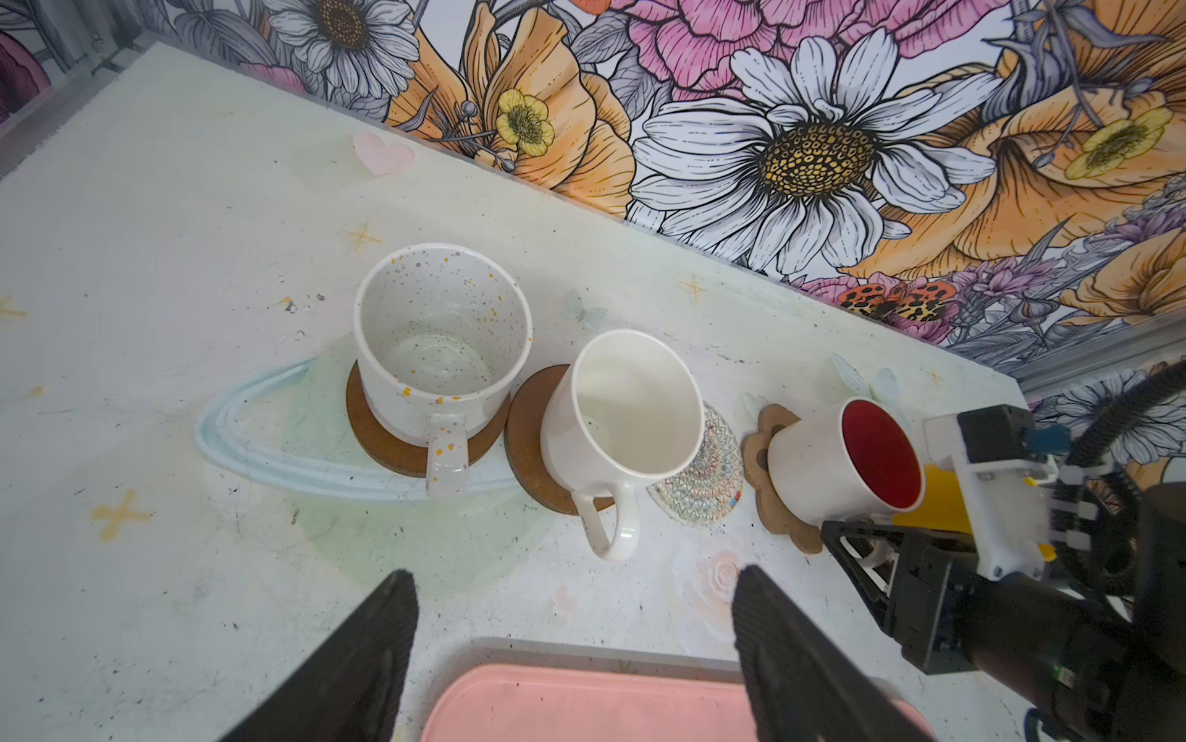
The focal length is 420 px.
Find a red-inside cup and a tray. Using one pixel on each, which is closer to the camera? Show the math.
Red-inside cup: pixel (841, 462), depth ≈ 30.8 cm
Tray: pixel (578, 707), depth ≈ 25.1 cm
Comparison: 25.1 < 30.8
Closer to the camera: tray
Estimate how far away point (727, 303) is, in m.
0.469
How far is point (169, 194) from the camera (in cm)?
29.8
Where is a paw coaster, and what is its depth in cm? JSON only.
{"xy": [780, 498], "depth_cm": 36.7}
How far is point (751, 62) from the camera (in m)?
0.350
